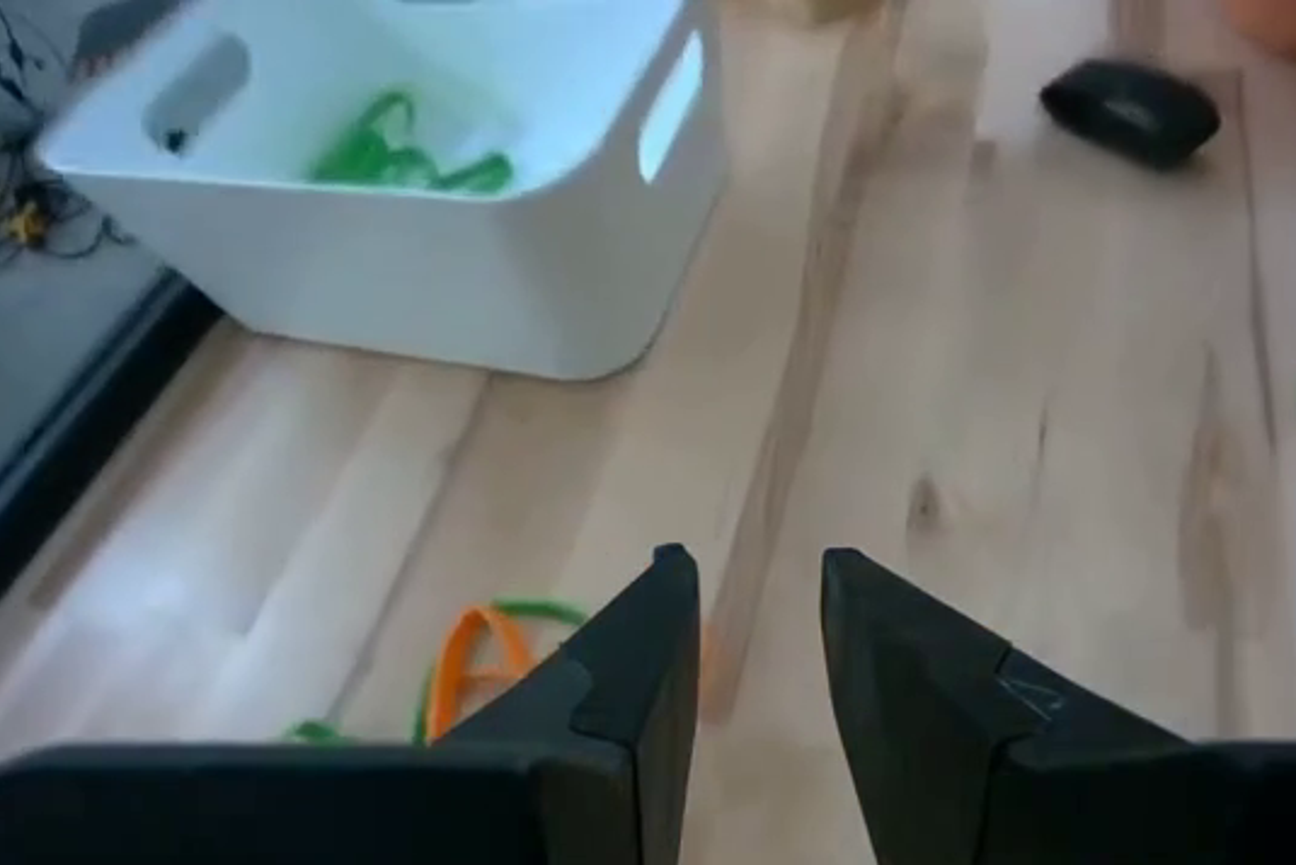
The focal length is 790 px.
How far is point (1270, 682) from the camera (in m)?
0.170
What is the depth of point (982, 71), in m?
0.304
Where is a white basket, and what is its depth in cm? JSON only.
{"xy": [519, 279], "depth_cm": 21.1}
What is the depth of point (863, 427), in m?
0.226
